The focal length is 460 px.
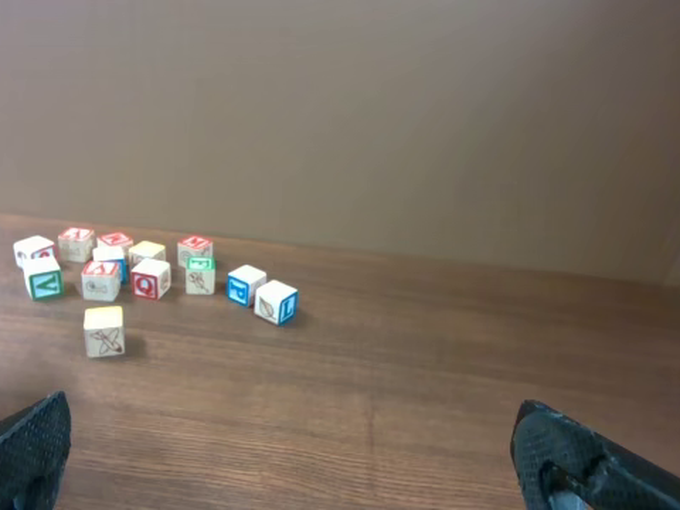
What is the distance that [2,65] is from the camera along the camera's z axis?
514mm

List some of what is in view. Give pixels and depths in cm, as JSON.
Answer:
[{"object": "yellow cube", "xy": [102, 332], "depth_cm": 35.9}]

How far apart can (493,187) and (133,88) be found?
0.474 metres

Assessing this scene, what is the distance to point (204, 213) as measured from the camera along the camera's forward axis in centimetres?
61.4

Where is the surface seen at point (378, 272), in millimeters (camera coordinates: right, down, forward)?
(48, 22, 596)

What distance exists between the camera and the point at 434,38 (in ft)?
1.773

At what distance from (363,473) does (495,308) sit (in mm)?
307

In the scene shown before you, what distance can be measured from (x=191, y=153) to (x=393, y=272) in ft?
0.990

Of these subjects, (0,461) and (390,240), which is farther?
(390,240)

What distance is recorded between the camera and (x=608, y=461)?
0.239ft

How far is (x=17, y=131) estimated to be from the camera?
1.797 ft

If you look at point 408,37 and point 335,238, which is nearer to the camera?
point 408,37

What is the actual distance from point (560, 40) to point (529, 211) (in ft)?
0.687

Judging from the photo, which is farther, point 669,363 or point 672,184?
point 672,184

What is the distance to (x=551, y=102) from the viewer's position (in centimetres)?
58.2

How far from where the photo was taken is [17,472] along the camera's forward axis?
0.072 m

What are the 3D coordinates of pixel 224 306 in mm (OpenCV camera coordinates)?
(-120, 53, 466)

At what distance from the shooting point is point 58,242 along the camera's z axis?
48.9 cm
